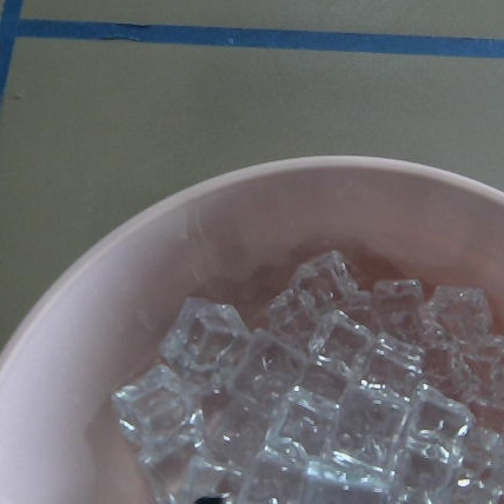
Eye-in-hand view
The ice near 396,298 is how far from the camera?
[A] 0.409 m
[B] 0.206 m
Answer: [B] 0.206 m
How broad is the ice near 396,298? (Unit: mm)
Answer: 16 mm
